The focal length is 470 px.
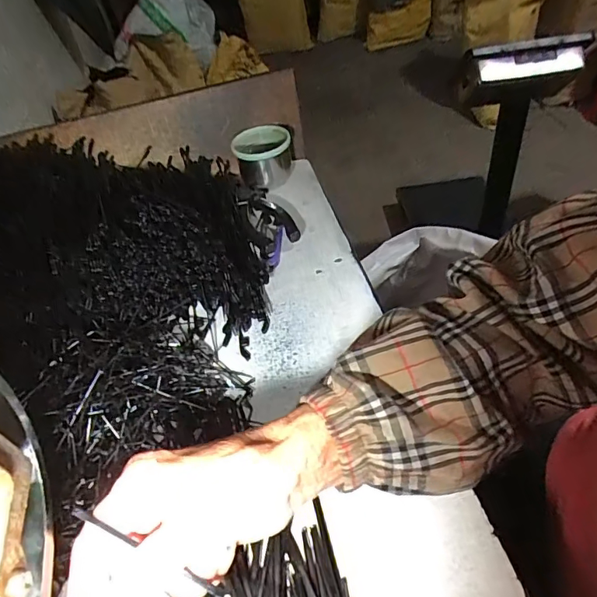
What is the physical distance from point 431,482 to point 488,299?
0.118 m

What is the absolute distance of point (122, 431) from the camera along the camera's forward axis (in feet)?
1.065

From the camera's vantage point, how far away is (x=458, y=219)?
176.8 centimetres

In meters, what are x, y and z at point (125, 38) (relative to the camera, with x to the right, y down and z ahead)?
(-0.801, -1.204, 2.166)

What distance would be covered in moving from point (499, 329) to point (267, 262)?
240 mm

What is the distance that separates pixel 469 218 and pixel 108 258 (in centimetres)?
161.1

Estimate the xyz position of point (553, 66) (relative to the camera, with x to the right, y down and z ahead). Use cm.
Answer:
(50.4, -45.8, 92.4)

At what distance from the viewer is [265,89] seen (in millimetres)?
559

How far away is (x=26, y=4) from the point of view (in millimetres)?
1517

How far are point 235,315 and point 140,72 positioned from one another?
155.2 centimetres

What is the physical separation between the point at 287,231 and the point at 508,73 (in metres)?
0.702

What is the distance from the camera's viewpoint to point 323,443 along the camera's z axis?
0.255 meters

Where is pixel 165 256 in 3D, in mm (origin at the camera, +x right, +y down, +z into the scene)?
(-113, -36, 400)

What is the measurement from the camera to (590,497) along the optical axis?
0.994 ft

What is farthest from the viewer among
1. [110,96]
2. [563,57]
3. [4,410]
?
[110,96]

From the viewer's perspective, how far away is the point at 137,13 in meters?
2.223

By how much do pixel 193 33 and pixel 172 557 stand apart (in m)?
2.690

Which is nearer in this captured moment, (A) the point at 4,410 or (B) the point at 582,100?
(A) the point at 4,410

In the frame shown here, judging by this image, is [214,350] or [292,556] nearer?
[292,556]

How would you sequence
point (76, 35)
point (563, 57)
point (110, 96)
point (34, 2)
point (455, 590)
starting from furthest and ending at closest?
point (76, 35) → point (34, 2) → point (110, 96) → point (563, 57) → point (455, 590)

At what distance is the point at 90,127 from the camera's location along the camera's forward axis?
536 mm

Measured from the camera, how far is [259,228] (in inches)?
20.62

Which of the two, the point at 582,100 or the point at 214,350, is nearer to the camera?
the point at 214,350
